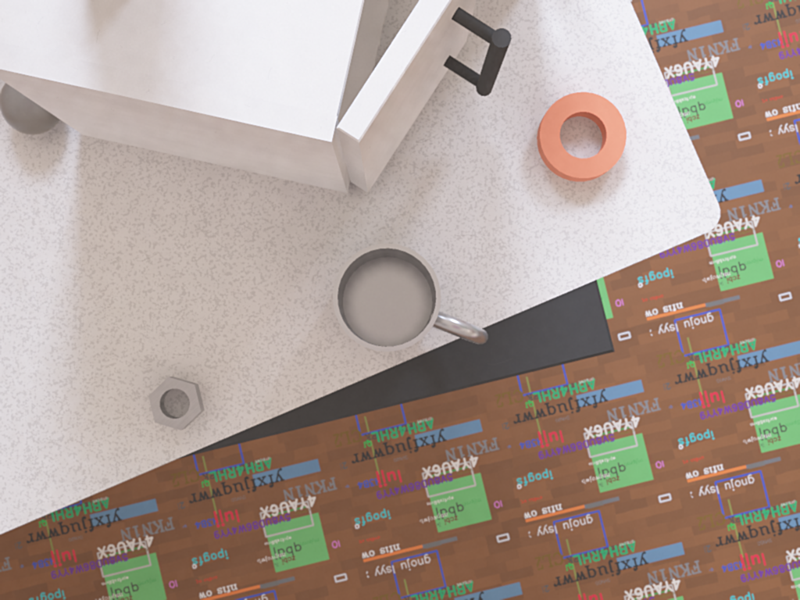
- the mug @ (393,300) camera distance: 0.90 meters
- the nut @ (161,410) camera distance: 0.89 meters
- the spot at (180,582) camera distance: 1.59 meters
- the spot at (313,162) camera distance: 0.78 meters
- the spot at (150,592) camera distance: 1.59 meters
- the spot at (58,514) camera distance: 1.59 meters
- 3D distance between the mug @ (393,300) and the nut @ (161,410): 0.17 meters
